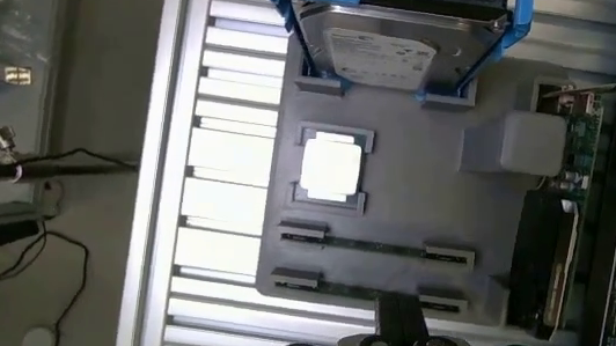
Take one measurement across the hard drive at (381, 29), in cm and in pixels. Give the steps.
Physical size ≈ 11.0 cm
Opposite edges: (281, 13), (503, 49)
Apparent size = √((503 − 281)² + (49 − 13)²) = 225 px
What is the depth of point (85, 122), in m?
1.223
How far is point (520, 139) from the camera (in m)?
0.213
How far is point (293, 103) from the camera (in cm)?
35.3
